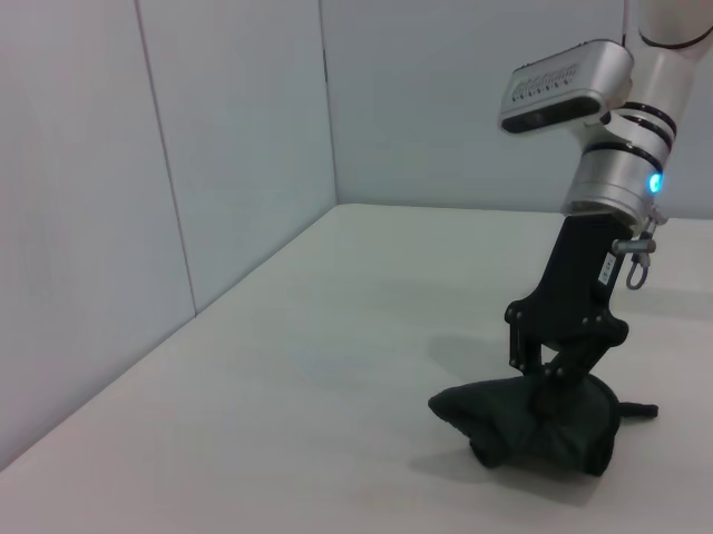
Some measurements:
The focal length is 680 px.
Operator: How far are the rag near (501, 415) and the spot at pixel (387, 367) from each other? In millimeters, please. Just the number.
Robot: 171
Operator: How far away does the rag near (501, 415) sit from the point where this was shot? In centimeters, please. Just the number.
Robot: 44.2
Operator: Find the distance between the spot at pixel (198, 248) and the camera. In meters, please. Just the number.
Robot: 0.712
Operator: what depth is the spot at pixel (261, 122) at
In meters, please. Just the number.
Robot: 0.798
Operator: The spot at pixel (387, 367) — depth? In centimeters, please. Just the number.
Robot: 59.9
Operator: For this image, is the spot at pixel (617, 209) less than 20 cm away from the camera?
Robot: No.
